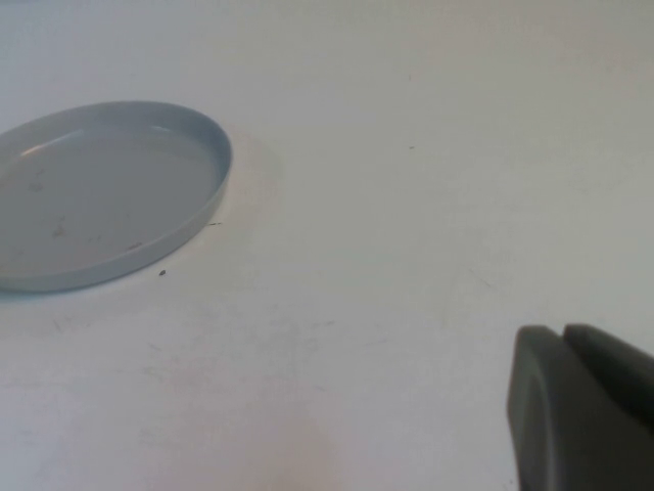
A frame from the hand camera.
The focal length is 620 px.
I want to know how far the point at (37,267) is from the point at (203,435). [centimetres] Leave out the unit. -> 16.4
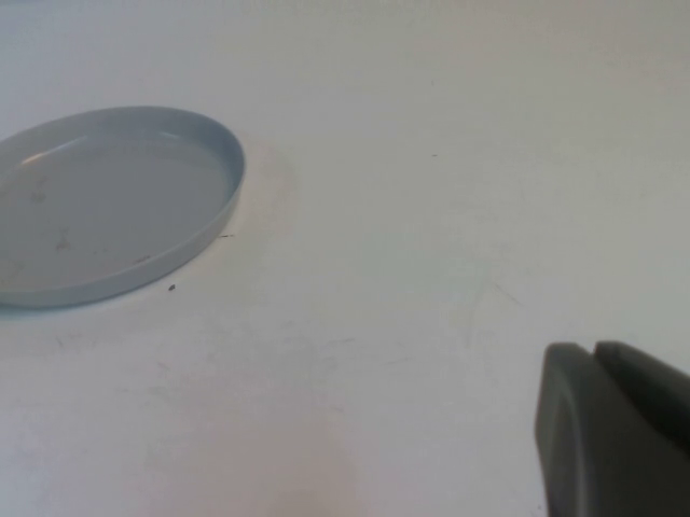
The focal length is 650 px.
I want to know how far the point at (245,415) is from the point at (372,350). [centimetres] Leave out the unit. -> 6.6
